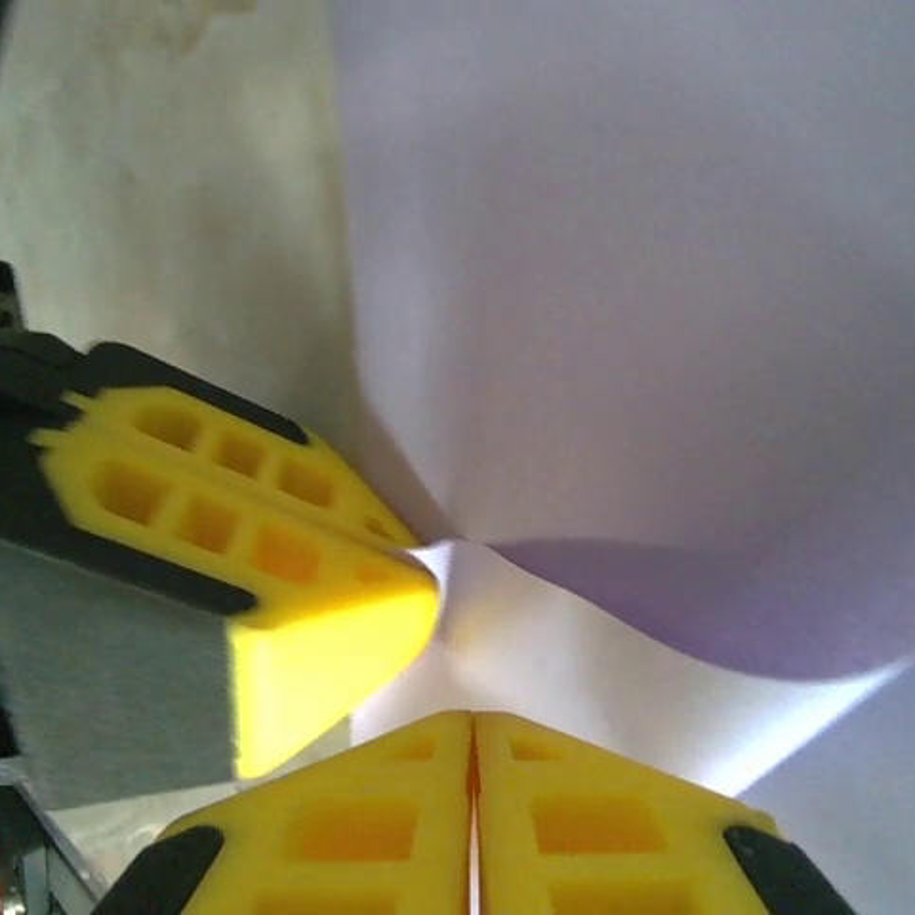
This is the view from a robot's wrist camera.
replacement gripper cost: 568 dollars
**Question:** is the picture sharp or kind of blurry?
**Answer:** a bit soft and grainy

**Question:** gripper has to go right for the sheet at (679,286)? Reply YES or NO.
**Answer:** YES

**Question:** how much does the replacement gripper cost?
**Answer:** the replacement gripper costs 568 dollars.

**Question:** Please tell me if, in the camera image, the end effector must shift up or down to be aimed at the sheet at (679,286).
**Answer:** up

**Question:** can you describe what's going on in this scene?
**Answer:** a gripper with yellow fingers reaches in from the left and seems to be pinching a pale, purplish-white sheet, making it fold. another pair of yellow fingers sits closed at the bottom of the view. a worn, beige surface shows at the upper left.

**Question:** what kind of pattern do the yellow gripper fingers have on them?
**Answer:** they have rows of cut-out openings along their sides.

